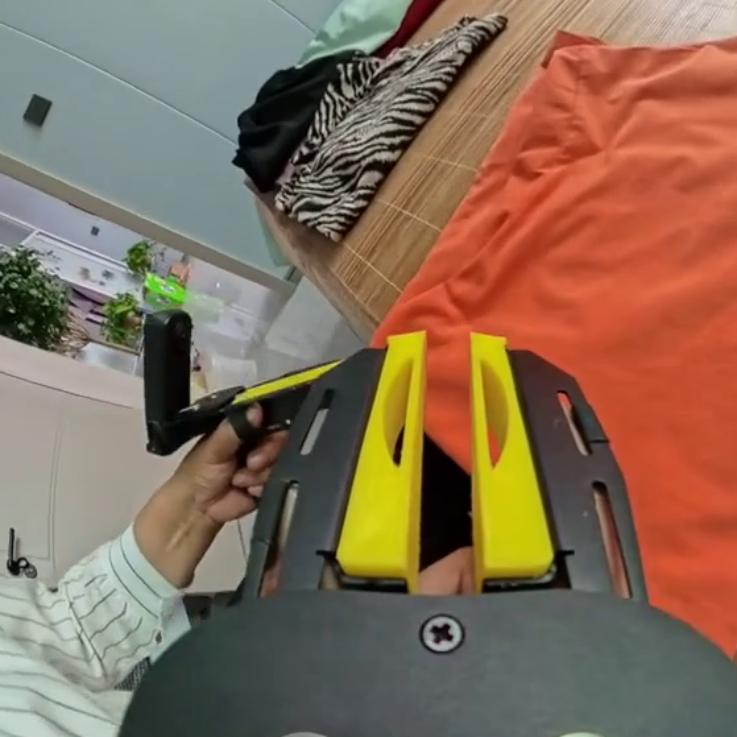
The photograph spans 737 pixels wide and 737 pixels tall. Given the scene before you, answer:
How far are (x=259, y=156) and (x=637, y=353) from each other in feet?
2.212

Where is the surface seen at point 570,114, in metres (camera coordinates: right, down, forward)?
(0.137, -0.187, 0.198)

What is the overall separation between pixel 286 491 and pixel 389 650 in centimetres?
4.2

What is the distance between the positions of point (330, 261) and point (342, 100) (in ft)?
1.059

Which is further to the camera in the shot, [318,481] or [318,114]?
[318,114]

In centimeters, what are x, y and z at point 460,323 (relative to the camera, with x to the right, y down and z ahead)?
(5.9, -2.9, 23.2)

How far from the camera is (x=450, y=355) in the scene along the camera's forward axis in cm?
22.7

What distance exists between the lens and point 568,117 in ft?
0.653

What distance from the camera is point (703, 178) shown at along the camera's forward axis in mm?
129

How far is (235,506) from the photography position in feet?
0.897

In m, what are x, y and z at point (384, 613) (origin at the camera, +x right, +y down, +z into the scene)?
(0.001, 0.037, 0.049)

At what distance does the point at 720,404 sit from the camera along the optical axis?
11.2cm

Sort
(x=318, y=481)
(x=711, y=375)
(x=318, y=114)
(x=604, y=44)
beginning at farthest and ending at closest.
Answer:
(x=318, y=114) > (x=604, y=44) > (x=711, y=375) > (x=318, y=481)

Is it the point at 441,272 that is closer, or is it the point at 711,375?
the point at 711,375

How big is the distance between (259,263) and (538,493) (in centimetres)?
165.7

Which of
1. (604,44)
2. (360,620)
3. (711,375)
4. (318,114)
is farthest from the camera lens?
(318,114)

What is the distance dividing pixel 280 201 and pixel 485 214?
0.414 metres

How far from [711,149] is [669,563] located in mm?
231

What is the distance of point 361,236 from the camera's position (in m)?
0.376

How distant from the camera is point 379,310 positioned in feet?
1.044

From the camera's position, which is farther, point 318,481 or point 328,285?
point 328,285

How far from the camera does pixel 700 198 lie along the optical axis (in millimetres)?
130

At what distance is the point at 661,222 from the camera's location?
147 mm
